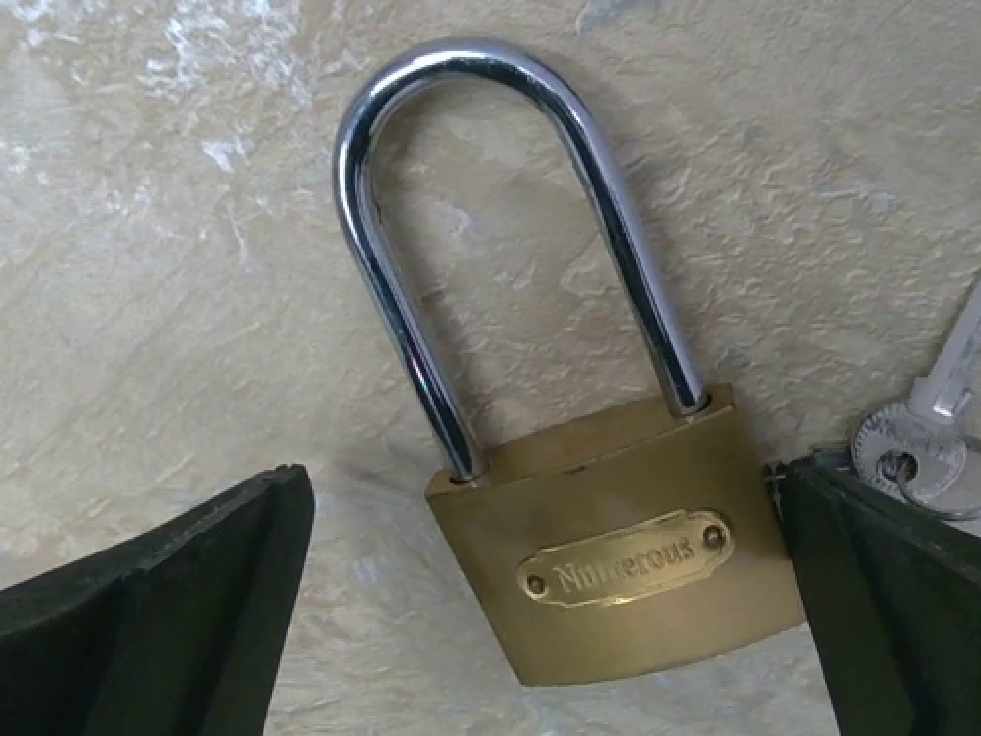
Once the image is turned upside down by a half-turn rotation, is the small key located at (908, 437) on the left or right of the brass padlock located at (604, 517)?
Left

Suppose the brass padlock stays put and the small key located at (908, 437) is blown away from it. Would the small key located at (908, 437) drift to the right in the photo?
Yes

